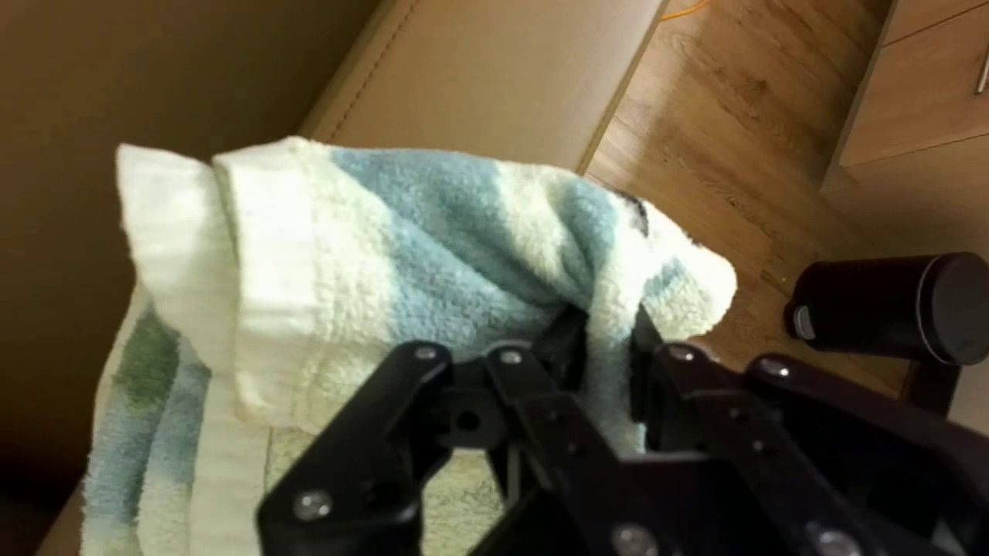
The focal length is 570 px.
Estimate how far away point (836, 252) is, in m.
1.30
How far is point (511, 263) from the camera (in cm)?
15.2
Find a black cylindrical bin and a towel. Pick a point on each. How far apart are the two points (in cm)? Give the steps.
Black cylindrical bin: at (894, 307), depth: about 104.7 cm
Towel: at (351, 284), depth: about 14.1 cm
Difference in the image plane: about 76.9 cm
Depth difference = 104.7 - 14.1 = 90.6 cm
Straight-line distance = sqrt(difference in the image plane^2 + depth difference^2) = sqrt(76.9^2 + 90.6^2) = 118.8 cm
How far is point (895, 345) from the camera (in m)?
1.08
